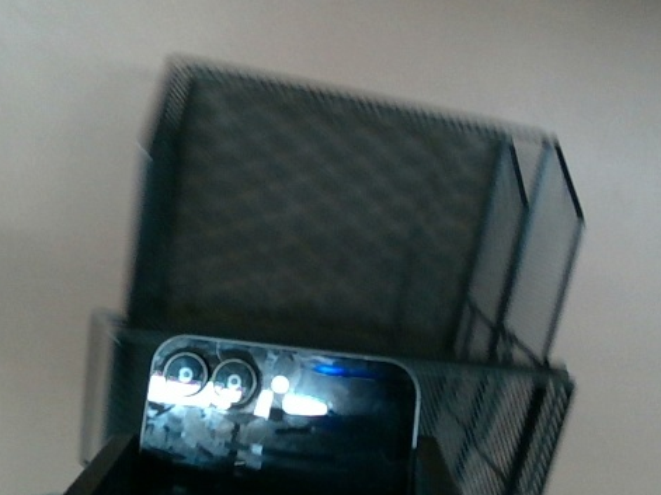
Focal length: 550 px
Hey, which is nearer the camera, point column 541, row 83 or the squarish black folded phone near column 275, row 462?
A) point column 541, row 83 B) the squarish black folded phone near column 275, row 462

B) the squarish black folded phone near column 275, row 462

What's the straight distance from the squarish black folded phone near column 275, row 462 over to point column 228, row 226?
A) 26.8 cm B) 18.9 cm

A) 26.8 cm

Which is further off, point column 646, row 86 or point column 292, row 2?
A) point column 646, row 86 B) point column 292, row 2

A) point column 646, row 86

